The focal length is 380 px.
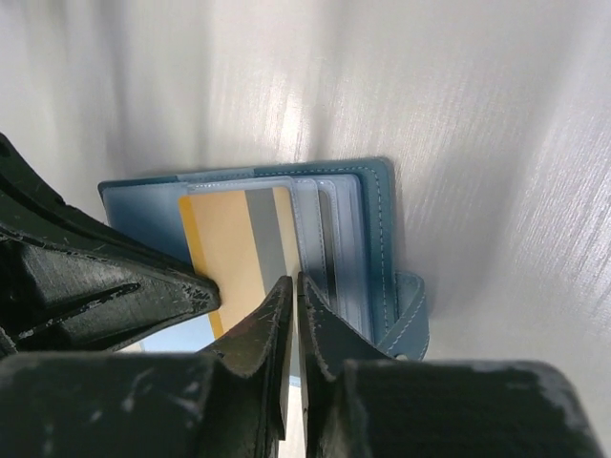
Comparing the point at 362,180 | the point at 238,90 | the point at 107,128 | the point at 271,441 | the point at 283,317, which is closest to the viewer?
the point at 271,441

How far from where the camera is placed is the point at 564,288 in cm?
11.2

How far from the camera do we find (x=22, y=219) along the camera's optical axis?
0.142 m

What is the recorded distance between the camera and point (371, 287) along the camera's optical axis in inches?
5.56

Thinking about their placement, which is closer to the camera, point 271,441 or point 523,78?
point 271,441

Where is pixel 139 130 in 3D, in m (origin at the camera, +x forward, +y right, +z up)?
(0.191, -0.085, 0.052)

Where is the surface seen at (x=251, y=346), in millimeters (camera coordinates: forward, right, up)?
(79, -11, -24)

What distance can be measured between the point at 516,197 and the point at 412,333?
0.183ft

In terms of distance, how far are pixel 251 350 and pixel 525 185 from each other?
9.2 centimetres

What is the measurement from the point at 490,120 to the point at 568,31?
0.027 m

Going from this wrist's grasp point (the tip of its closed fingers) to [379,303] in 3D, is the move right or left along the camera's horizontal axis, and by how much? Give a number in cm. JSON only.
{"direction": "right", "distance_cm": 3.2}

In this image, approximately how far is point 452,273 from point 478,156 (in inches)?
1.58

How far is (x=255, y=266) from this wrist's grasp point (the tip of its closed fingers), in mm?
23

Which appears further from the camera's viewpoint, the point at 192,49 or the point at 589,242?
the point at 192,49

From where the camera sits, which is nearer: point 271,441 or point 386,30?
point 271,441

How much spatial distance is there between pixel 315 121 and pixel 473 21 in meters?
0.059

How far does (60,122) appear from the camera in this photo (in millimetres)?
225

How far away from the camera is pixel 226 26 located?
0.148 m

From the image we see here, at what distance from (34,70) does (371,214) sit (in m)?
0.228

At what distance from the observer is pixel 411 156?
0.125 meters

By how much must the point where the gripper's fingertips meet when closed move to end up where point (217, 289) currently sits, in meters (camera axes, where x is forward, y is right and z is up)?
(0.025, -0.037, -0.007)

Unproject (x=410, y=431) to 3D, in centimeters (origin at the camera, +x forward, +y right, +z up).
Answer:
(3.0, 0.8, -1.6)

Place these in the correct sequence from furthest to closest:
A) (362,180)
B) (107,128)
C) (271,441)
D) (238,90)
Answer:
(107,128) → (238,90) → (362,180) → (271,441)

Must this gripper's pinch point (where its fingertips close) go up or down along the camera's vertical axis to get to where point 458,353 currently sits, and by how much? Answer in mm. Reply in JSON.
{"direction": "down", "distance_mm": 24}

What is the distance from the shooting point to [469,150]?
116 millimetres

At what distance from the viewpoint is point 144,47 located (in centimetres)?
17.4

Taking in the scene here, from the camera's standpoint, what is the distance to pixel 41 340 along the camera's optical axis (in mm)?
159
